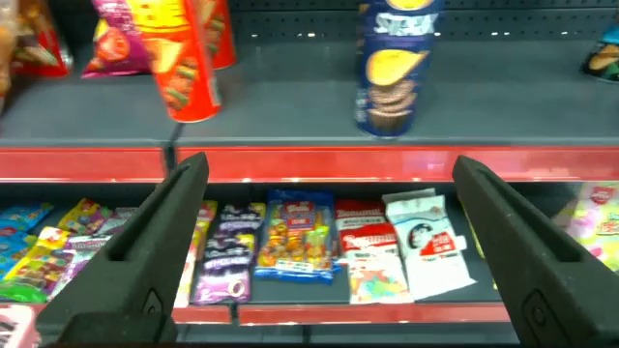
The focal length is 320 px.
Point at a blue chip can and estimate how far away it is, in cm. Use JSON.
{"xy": [398, 20], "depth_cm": 26.2}
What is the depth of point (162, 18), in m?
0.30
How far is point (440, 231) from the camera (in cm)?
70.1
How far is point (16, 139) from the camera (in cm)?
36.4
